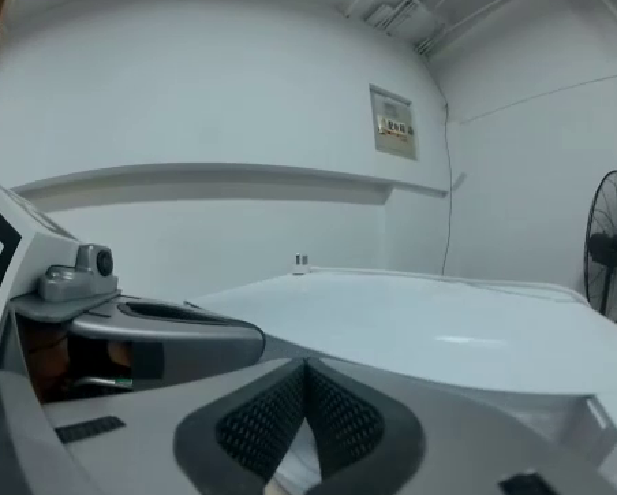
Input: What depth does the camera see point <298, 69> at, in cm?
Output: 107.7 centimeters
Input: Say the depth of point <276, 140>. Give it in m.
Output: 1.052 meters
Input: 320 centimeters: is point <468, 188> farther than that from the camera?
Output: no
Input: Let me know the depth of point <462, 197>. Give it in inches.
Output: 59.6 inches
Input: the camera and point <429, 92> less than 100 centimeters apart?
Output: no
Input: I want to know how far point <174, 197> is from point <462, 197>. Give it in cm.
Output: 211.3 centimeters
